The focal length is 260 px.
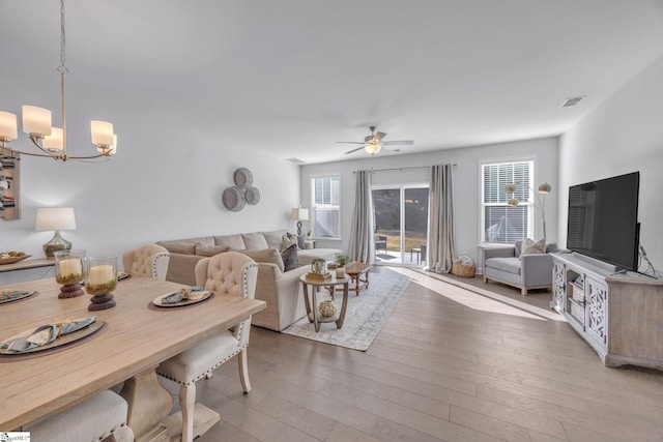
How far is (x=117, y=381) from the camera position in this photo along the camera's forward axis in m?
0.97

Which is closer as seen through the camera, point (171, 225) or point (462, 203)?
point (171, 225)

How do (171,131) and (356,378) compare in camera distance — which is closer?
(356,378)

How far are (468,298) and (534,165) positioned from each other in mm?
3104

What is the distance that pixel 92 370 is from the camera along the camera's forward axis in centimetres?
95

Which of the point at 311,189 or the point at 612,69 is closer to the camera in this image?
the point at 612,69

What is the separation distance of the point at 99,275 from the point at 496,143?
6288mm

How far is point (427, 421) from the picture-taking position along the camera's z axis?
1.67m

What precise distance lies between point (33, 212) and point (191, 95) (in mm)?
2159

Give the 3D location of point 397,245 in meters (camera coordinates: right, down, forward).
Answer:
(1.62, 0.61, 6.50)

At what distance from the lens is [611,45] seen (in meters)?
2.22

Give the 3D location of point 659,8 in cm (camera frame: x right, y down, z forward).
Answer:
(226, -146, 182)

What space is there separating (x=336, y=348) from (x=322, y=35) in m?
2.78

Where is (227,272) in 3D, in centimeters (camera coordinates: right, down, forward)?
(-80, 40, 203)

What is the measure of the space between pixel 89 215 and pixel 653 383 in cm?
583

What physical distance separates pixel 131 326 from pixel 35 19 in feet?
7.58

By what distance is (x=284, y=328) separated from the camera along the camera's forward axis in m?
3.01

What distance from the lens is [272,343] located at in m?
2.72

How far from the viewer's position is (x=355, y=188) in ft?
22.1

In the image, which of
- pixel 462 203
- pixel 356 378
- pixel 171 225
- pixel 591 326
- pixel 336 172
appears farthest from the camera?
pixel 336 172

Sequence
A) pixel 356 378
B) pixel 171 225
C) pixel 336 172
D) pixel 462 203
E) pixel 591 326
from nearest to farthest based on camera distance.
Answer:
pixel 356 378 → pixel 591 326 → pixel 171 225 → pixel 462 203 → pixel 336 172

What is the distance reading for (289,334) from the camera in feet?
9.50

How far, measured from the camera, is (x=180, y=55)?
7.59 ft
